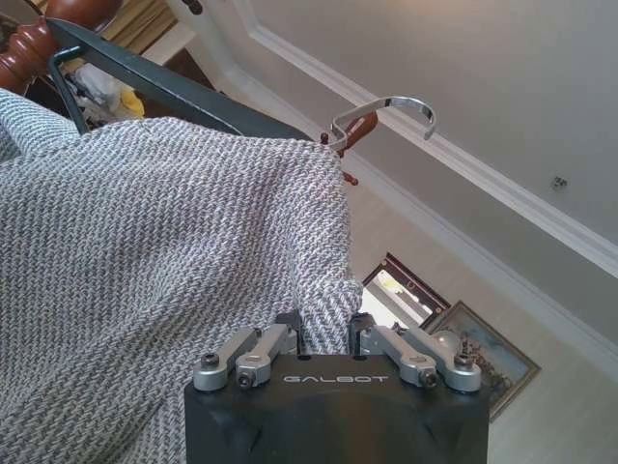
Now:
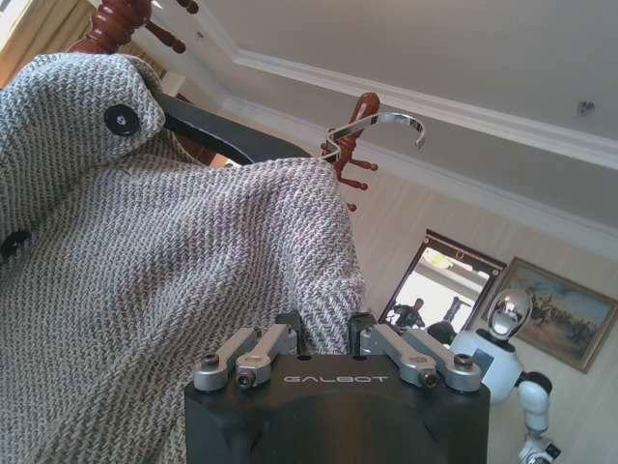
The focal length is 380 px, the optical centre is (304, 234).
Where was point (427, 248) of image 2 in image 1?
[382, 270]
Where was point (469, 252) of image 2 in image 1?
[420, 285]
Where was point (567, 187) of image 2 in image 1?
[523, 249]
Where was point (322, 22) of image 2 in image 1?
[345, 26]
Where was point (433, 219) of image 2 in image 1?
[395, 244]
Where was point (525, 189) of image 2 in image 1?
[487, 241]
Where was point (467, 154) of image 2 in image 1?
[445, 193]
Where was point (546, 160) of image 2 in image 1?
[512, 220]
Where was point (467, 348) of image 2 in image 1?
hidden
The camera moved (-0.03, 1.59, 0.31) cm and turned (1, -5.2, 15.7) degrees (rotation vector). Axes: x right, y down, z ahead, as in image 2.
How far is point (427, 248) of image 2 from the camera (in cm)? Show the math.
Match in image 1: (382, 270)
Lens distortion: small
Corrected for the turn = (382, 270) rotated by (-1, 5.2, -15.7) degrees = (426, 250)
Disparity in y = 250 - 248 = 2 px, too small to triangulate
Depth ≈ 356.6 cm
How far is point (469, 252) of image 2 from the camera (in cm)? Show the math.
Match in image 1: (420, 285)
Lens distortion: small
Corrected for the turn = (420, 285) rotated by (-1, 5.2, -15.7) degrees = (470, 254)
Disparity in y = 254 - 252 = 2 px, too small to triangulate
Depth ≈ 339.1 cm
